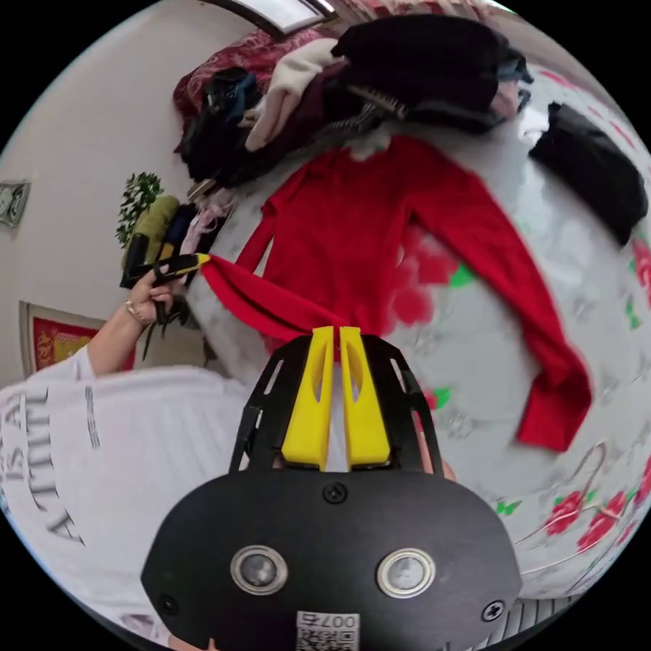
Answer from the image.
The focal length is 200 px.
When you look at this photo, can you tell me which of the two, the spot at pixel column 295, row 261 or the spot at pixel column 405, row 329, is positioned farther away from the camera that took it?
spot at pixel column 295, row 261

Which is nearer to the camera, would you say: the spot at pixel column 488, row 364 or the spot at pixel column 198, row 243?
spot at pixel column 488, row 364

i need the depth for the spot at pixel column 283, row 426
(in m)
0.066

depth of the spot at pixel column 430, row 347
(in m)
0.230

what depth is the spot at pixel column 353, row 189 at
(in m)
0.343

